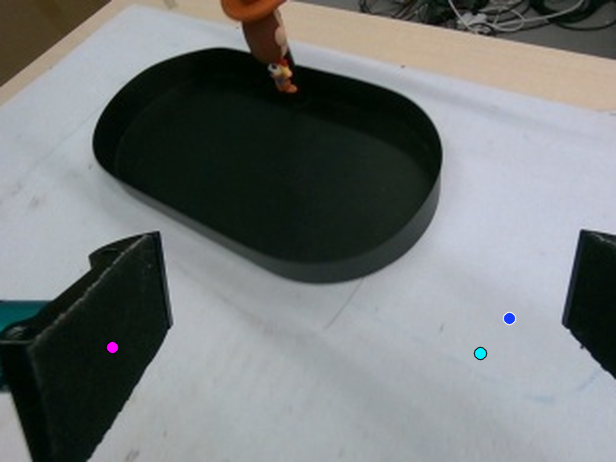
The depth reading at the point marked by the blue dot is 8.8 inches.
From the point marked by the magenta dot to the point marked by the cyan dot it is 7.7 inches.
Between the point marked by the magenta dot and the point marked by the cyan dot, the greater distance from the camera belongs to the point marked by the cyan dot.
